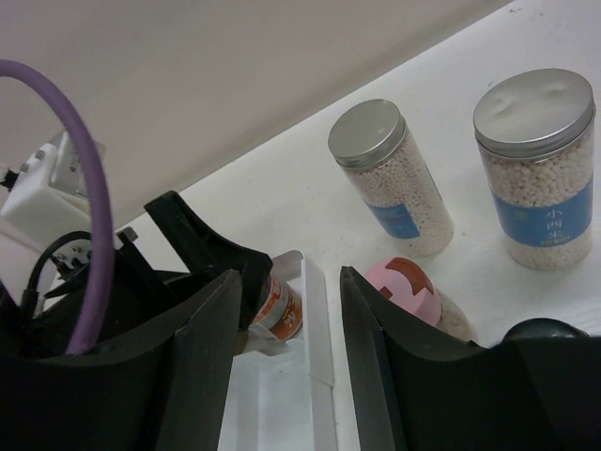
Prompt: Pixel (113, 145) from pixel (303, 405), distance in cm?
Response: 56.3 cm

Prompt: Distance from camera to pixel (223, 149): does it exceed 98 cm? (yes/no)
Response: no

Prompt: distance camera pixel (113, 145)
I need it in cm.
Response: 65.7 cm

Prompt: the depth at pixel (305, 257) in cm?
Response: 38.2 cm

